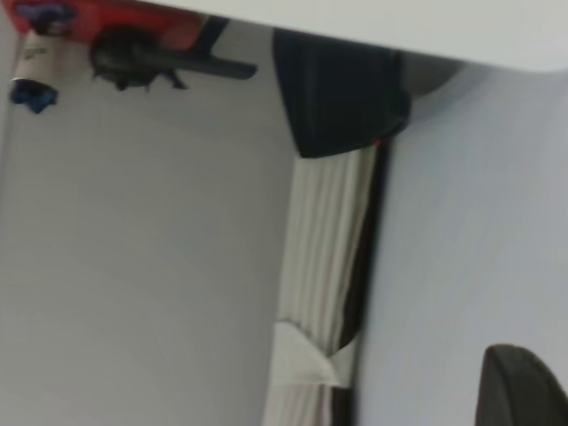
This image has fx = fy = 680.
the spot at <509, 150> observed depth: 0.8 meters.
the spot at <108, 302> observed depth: 1.4 meters.
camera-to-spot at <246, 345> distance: 1.5 meters.
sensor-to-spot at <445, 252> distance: 0.9 meters.
